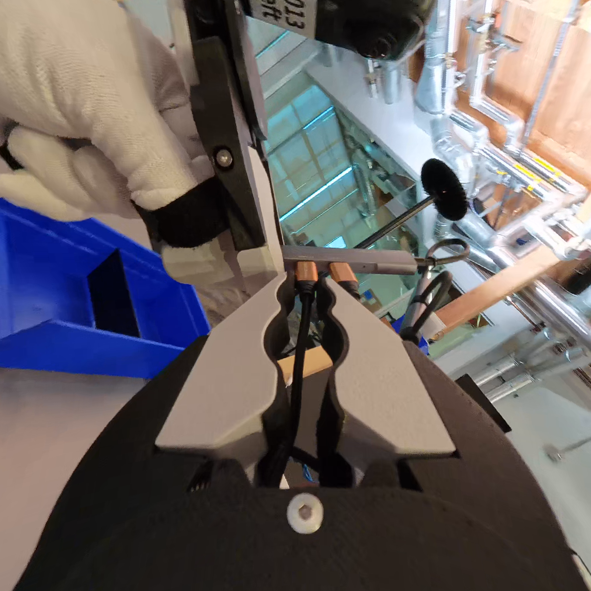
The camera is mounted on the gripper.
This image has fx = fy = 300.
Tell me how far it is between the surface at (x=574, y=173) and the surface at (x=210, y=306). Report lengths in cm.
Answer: 349.8 cm
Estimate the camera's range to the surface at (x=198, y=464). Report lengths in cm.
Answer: 5.9 cm
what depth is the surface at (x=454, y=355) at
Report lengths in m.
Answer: 3.560 m
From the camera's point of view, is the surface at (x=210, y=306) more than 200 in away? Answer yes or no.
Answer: no
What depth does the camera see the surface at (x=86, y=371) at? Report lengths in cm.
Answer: 39.2 cm
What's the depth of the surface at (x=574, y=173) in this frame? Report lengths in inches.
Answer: 104.3 in
